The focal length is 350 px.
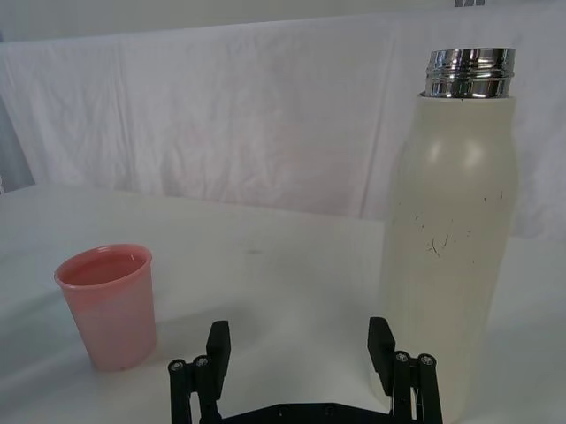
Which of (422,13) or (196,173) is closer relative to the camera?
(422,13)

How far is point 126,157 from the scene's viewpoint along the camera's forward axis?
0.764 m

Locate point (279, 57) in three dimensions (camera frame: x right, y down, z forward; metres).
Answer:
(-0.011, -0.266, 0.577)

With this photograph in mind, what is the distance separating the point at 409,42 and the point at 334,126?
164 mm

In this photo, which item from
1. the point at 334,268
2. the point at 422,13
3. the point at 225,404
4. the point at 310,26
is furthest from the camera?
the point at 310,26

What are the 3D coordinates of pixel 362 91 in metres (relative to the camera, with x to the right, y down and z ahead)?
(0.120, -0.201, 0.551)

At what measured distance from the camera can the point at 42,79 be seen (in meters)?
0.776

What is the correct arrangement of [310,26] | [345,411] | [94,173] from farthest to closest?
[94,173]
[310,26]
[345,411]

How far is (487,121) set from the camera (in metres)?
0.164

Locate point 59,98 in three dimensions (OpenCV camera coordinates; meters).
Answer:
(-0.511, -0.269, 0.776)

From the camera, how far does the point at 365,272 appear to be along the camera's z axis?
0.415 m

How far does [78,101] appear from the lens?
760mm

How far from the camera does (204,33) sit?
24.14 inches

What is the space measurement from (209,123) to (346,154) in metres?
0.270

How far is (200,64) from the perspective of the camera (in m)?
0.631

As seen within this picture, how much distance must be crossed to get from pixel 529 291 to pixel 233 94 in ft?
1.750

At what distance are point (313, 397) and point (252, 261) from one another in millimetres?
221

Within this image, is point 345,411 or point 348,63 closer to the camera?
point 345,411

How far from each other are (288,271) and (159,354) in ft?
0.579

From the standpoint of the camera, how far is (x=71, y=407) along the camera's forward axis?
24.5 cm

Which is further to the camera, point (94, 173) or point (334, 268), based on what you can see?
point (94, 173)

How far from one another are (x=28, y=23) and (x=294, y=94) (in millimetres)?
919

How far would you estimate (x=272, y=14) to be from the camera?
2.525 ft
